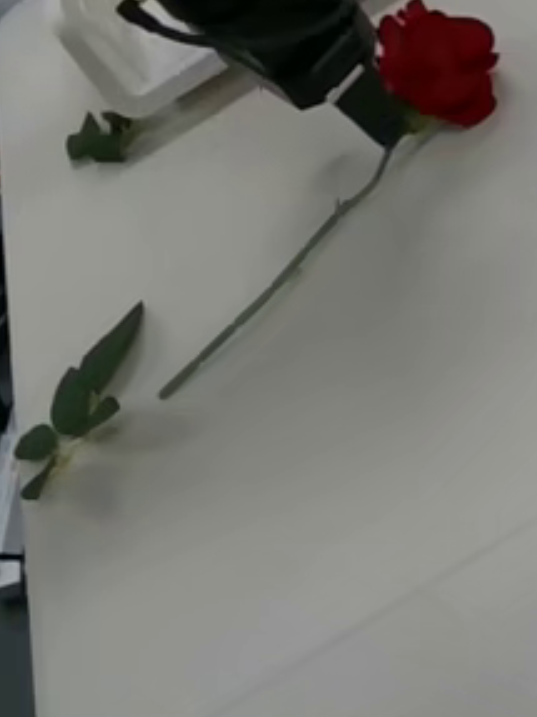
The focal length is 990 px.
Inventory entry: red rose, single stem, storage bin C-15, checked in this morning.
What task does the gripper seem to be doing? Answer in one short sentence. It seems to be handling a red flower, perhaps to pick it up.
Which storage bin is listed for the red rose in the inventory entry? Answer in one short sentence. The red rose is listed in storage bin C-15.
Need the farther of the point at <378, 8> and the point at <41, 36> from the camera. point at <41, 36>
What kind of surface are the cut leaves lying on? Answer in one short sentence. They are lying on a plain white tabletop.
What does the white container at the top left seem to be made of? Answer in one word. Plastic
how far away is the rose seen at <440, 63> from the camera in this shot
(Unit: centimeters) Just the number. 59.3
